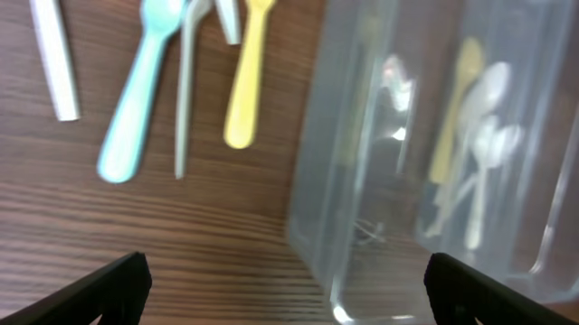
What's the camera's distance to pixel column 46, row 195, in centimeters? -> 18.8 centimeters from the camera.
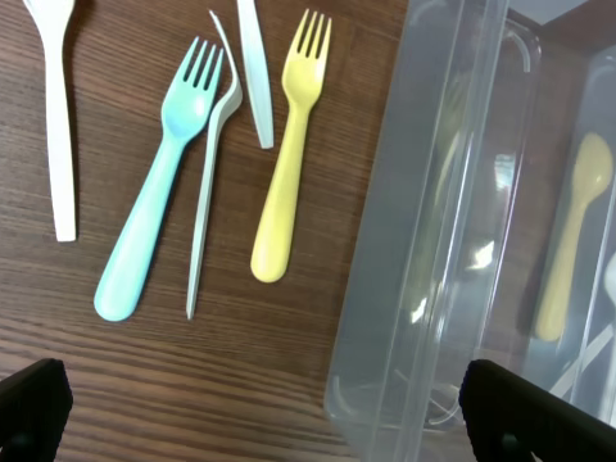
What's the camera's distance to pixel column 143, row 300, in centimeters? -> 22.3 centimeters from the camera.
